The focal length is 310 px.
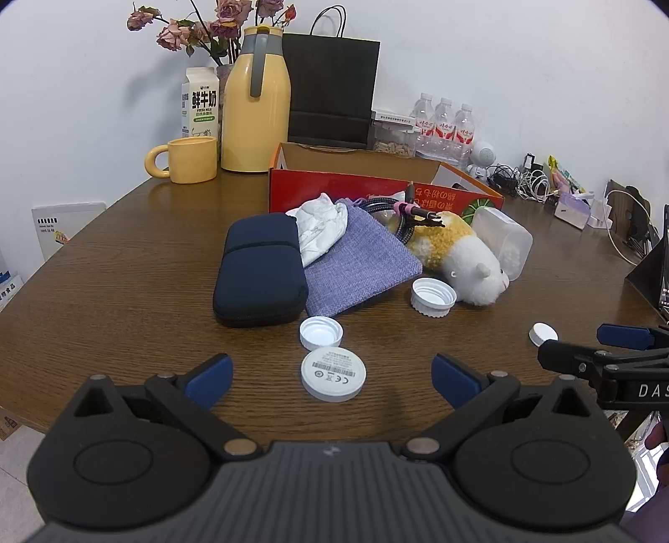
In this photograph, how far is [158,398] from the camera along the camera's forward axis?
0.247 feet

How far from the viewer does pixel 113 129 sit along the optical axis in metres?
0.691

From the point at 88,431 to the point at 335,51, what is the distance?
0.772 m

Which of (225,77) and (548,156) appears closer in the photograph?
(225,77)

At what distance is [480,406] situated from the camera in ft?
0.239

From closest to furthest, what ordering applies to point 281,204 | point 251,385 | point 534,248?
point 251,385
point 281,204
point 534,248

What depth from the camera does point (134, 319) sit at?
21.0cm

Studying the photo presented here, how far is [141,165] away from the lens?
2.525ft

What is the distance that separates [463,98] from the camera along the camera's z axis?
736 millimetres

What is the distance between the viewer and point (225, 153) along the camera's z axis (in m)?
0.571

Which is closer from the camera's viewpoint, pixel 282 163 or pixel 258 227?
pixel 258 227

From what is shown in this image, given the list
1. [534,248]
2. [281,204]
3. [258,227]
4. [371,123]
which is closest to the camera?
[258,227]

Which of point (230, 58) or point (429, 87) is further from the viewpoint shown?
point (429, 87)

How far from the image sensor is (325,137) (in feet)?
2.248

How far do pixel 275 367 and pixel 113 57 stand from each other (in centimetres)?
100.9

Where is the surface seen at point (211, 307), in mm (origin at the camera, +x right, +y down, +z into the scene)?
(-97, 23, 237)

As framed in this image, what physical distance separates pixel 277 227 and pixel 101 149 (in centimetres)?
87.7

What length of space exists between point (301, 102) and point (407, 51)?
0.341 meters

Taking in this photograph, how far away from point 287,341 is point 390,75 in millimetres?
788

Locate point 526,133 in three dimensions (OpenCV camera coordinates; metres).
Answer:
(0.626, -0.472, 0.787)

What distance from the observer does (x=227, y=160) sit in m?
0.575

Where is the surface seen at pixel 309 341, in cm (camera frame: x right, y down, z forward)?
(-1.5, 4.2, 20.5)

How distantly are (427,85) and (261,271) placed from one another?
785mm
